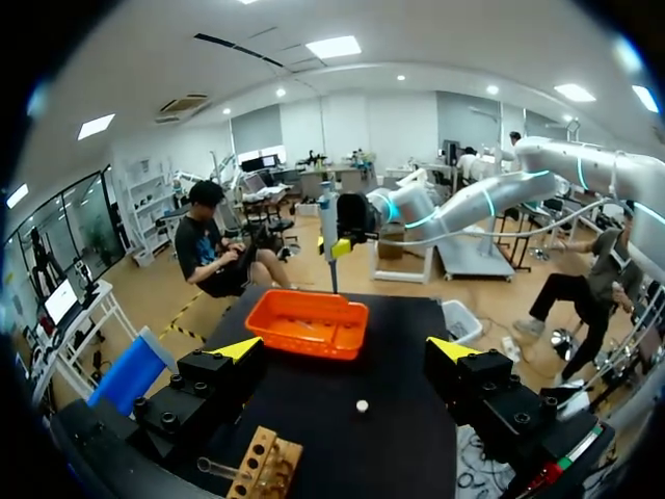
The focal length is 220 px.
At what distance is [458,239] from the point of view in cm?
242.5

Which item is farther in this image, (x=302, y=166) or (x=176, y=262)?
(x=302, y=166)

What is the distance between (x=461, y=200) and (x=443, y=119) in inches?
194.08

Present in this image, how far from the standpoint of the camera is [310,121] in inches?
175.43

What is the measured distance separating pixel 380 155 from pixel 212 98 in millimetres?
3798

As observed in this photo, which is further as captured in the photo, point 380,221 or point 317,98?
point 317,98

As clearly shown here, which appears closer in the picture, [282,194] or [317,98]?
[282,194]

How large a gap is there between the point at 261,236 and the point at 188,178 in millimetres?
1222

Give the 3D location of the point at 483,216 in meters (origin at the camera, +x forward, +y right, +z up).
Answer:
(0.486, 0.368, 0.114)

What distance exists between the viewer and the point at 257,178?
2.441 m

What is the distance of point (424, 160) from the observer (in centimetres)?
444.4

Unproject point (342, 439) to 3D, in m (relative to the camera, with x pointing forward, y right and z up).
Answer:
(0.326, -0.001, -0.348)

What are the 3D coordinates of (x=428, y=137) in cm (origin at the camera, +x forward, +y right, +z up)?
(414.3, 192.3, 275.5)

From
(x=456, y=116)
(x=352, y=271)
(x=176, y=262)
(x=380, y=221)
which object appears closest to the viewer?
(x=380, y=221)

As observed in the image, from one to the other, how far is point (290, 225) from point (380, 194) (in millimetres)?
2095

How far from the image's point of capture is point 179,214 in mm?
2427

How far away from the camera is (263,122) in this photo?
15.233 ft

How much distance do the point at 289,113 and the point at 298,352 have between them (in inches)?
220.23

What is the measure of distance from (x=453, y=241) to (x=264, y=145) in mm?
5094

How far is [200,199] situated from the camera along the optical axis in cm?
114.1

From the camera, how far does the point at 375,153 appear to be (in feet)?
14.907

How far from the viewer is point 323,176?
147.32 inches

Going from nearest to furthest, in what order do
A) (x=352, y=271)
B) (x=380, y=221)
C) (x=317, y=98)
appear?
1. (x=380, y=221)
2. (x=352, y=271)
3. (x=317, y=98)
